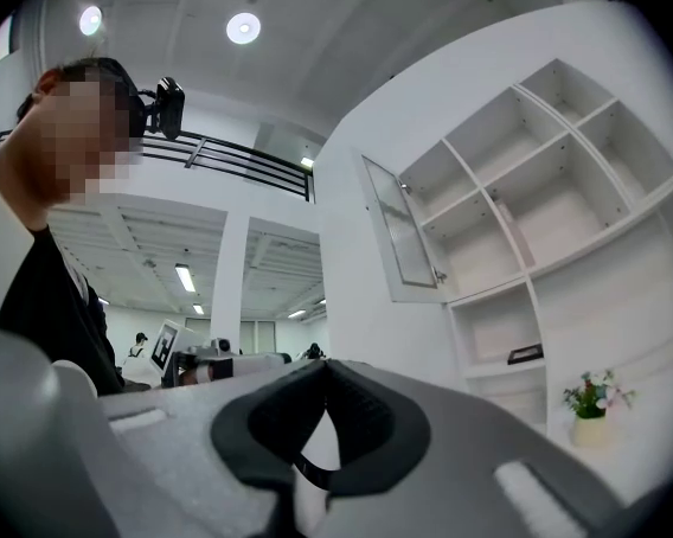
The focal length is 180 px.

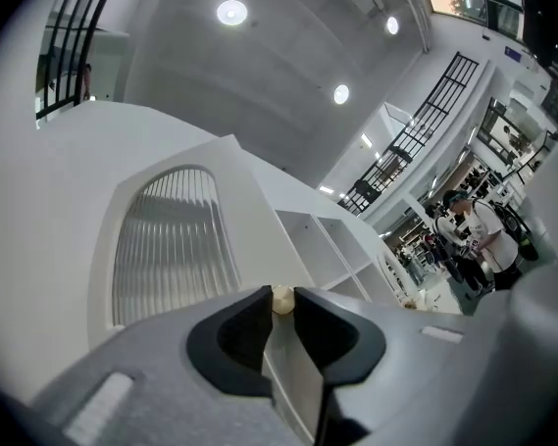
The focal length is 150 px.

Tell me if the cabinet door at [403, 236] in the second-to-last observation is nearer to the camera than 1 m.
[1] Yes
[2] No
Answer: [1] Yes
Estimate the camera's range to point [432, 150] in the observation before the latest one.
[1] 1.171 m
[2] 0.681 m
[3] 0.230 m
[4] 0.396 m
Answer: [2] 0.681 m
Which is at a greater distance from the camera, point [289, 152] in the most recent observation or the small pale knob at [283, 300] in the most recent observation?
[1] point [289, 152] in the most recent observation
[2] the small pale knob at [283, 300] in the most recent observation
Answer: [1] point [289, 152] in the most recent observation
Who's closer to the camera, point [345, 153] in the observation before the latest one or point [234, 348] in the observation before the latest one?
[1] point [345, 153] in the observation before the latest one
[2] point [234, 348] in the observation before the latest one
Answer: [2] point [234, 348] in the observation before the latest one
